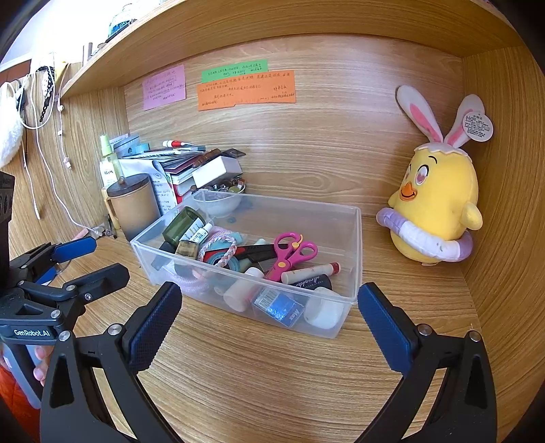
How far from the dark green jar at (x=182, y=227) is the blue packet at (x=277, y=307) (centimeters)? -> Approx. 16 cm
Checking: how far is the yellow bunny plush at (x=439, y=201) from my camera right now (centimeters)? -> Approx. 19 cm
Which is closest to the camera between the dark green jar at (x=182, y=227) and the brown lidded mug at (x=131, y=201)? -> The dark green jar
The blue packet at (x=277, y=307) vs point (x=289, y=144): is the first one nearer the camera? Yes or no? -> Yes
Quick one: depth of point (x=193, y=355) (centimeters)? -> Approx. 18 cm
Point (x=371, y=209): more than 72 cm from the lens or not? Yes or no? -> No
